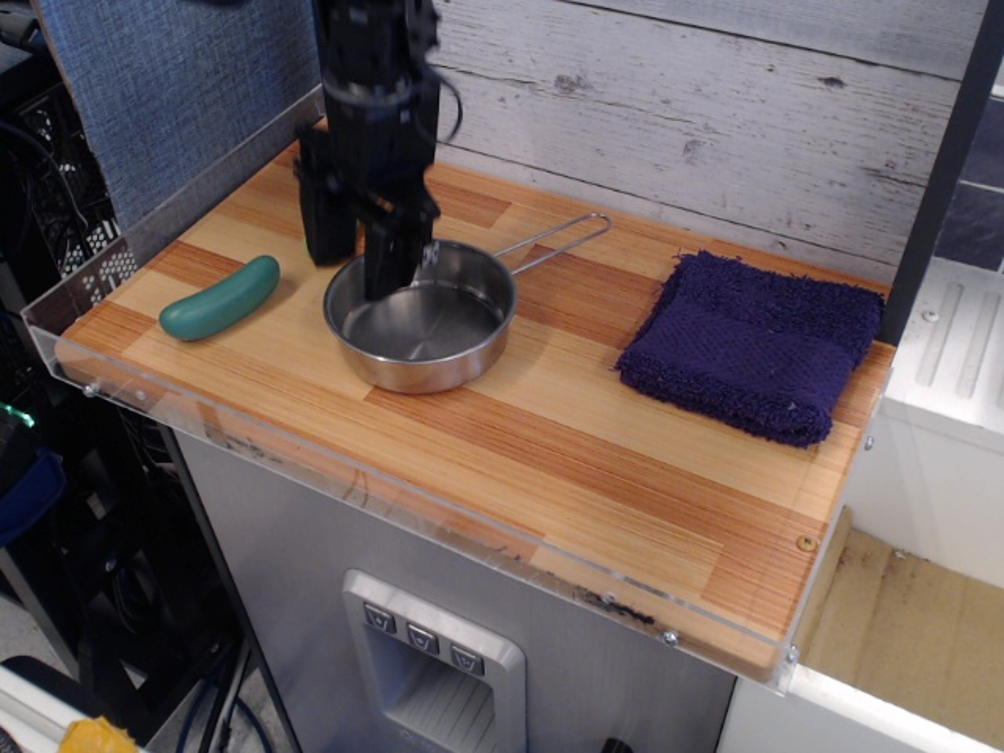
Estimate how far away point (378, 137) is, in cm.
44.3
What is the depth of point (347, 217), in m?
0.505
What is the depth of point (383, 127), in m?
0.442
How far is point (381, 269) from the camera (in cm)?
46.4
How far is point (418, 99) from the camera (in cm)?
44.8
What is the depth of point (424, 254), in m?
0.454
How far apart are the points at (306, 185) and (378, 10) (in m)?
0.106
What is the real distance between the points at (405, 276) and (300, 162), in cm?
8.2
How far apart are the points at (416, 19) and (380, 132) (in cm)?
5.4
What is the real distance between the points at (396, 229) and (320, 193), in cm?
5.4
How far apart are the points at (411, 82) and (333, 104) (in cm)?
3.8
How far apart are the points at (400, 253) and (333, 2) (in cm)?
11.7
